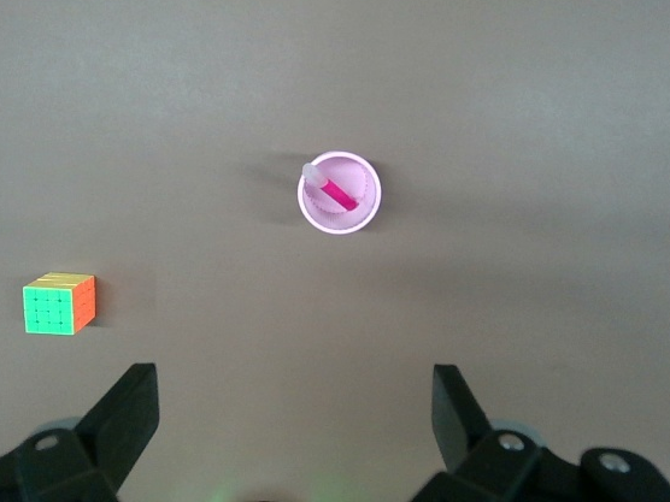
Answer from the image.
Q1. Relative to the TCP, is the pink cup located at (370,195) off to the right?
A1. Yes.

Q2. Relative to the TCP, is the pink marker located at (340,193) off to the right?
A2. Yes.

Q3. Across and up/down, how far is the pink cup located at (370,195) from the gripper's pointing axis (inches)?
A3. 2.5 to the right; 2.2 up

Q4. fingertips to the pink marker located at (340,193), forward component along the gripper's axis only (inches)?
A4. 15.4

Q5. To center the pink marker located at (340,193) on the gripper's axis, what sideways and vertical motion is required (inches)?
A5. 1.1 to the right; 2.3 up

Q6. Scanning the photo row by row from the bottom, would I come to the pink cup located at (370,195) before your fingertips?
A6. No.

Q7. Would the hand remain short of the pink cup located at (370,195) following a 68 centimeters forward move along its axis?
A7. No.

